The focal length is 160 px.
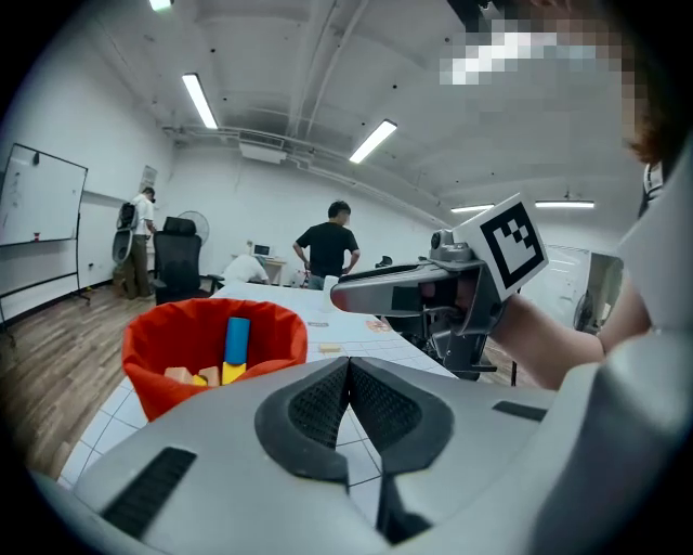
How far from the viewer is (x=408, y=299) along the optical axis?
0.122 m

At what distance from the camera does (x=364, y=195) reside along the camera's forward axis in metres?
4.120

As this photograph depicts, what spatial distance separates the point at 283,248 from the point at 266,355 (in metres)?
3.713

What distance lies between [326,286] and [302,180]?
3.723 m

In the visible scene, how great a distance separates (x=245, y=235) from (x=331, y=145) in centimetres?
287.2

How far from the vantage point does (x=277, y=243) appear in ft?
11.538

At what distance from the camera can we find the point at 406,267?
182mm

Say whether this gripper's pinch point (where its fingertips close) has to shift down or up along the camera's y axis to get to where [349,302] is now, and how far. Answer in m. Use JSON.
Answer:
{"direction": "up", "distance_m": 0.031}

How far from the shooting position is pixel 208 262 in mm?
2972

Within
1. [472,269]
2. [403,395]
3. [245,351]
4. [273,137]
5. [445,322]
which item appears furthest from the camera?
[273,137]

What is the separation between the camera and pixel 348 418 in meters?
0.242

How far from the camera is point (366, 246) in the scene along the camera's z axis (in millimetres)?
4353

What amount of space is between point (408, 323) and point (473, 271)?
98mm

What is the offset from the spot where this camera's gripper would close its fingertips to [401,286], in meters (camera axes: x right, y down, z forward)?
(0.033, -0.046, 0.013)

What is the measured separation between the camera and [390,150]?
3213 mm

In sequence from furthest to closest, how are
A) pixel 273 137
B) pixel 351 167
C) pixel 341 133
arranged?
pixel 351 167 → pixel 341 133 → pixel 273 137

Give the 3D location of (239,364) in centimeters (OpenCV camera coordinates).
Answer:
(-14.4, 11.7, 17.9)

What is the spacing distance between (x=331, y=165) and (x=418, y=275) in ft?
14.305

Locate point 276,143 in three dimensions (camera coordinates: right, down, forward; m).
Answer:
(-1.386, -2.595, 2.511)

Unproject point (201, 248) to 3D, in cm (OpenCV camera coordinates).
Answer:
(-321.0, -62.1, 286.9)

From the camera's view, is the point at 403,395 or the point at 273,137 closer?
the point at 403,395

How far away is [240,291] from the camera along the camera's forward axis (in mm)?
813

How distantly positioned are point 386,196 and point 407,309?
14.304 feet

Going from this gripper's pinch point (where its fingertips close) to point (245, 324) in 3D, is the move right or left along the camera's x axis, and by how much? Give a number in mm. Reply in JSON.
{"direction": "left", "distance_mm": 150}

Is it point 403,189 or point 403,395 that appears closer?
point 403,395

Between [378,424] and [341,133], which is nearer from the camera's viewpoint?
[378,424]

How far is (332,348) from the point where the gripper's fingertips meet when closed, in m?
0.385
